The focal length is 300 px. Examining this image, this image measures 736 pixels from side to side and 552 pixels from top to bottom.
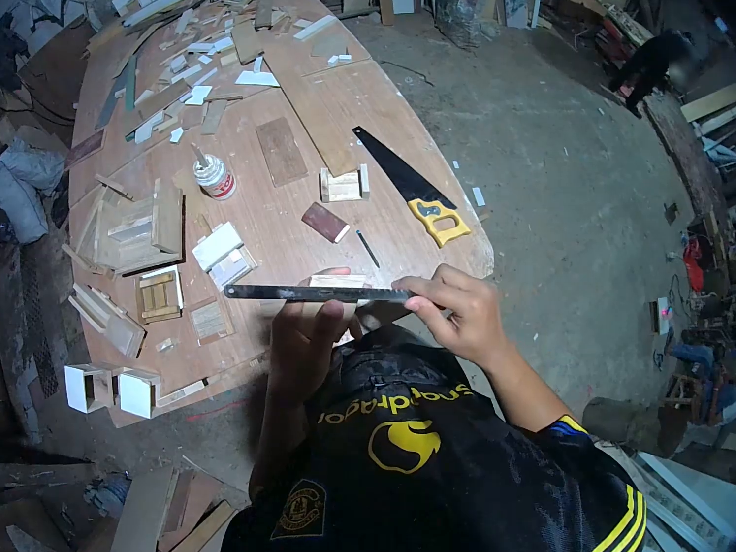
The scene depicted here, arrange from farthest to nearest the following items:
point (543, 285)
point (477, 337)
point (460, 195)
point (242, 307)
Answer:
point (543, 285)
point (460, 195)
point (242, 307)
point (477, 337)

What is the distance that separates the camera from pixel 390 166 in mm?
774

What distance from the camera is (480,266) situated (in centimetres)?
75.5

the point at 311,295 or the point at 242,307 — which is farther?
the point at 242,307

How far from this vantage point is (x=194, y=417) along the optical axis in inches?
48.91

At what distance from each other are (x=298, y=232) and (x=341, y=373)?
0.389 m

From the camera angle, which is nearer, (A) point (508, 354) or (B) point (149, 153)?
(A) point (508, 354)

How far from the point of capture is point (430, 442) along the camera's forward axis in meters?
0.269

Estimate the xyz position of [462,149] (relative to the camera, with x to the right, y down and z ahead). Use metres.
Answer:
(0.576, -0.762, 1.658)

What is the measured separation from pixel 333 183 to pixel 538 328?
4.872 feet

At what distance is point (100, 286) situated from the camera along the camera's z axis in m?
0.654

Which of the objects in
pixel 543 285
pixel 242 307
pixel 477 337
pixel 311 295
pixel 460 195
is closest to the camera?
pixel 311 295

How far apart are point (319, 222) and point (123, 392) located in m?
0.670

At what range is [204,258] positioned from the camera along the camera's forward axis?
2.071 feet

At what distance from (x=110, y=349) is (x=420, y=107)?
6.359 feet

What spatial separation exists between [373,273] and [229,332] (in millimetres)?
373

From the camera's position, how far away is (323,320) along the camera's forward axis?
257 mm

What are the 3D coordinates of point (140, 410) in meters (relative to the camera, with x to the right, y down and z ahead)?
(-0.555, 0.329, 0.534)

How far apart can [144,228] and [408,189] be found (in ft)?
2.287

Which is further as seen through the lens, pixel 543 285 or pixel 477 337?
pixel 543 285

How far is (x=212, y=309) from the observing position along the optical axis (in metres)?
0.657

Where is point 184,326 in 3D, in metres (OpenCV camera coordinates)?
(-0.458, 0.125, 0.651)

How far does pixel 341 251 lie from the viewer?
732mm
